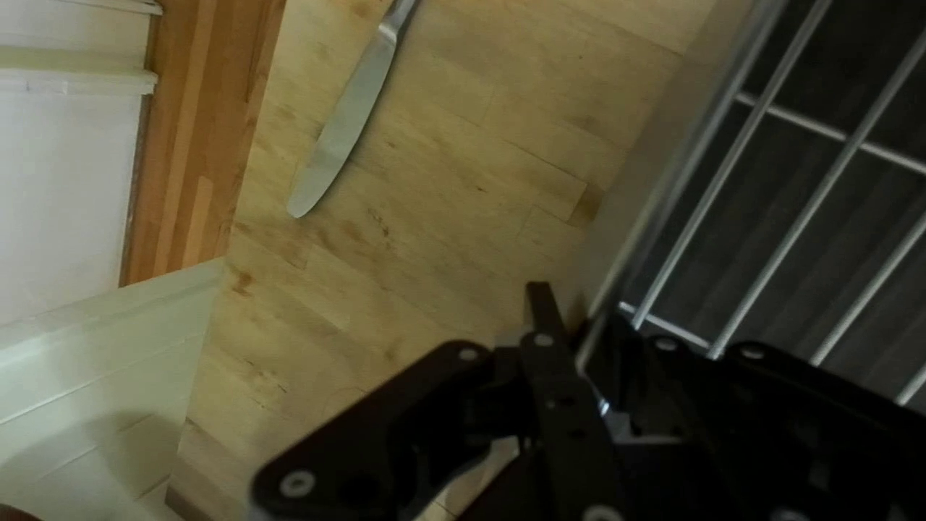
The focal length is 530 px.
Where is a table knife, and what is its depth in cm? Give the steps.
Pixel: (347, 129)
Edges: (338, 99), (370, 116)
Span in the image = sqrt((370 - 338)^2 + (116 - 99)^2) = 36 px
Real span ≈ 2.2 cm
Distance = focal length * real span / span in the image = 530 * 2.2 / 36 = 32.4 cm
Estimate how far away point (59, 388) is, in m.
0.61
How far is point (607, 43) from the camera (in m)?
0.25
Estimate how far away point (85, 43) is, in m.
1.35
